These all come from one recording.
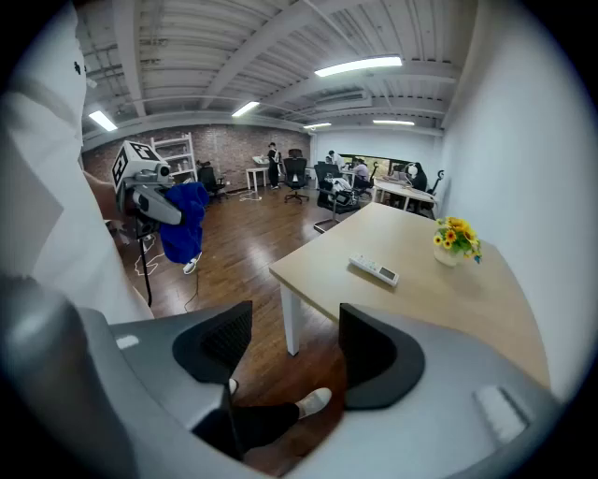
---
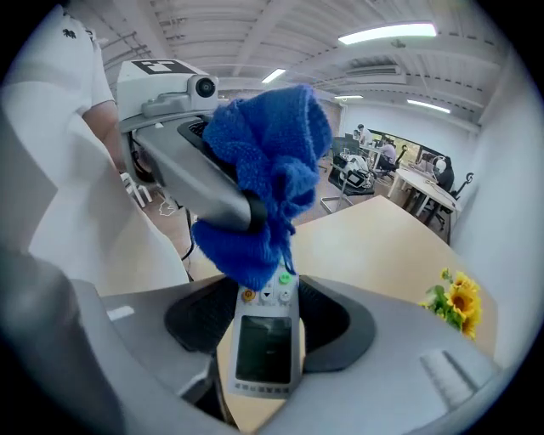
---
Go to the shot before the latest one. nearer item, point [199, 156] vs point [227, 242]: Point [227, 242]
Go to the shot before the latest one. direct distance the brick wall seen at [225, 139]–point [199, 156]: 0.97 m
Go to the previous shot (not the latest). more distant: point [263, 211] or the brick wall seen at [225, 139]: The brick wall seen at [225, 139]
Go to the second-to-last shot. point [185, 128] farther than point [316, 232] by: 0.52 m
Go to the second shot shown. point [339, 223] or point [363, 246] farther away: Point [339, 223]
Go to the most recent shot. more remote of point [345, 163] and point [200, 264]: Point [345, 163]
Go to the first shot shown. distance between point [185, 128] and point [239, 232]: 3.54 m
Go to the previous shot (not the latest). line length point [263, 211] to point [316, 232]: 1.29 m
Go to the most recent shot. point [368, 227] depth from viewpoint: 0.44 m
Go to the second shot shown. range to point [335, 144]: 1.35 m
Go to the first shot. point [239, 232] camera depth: 2.03 m
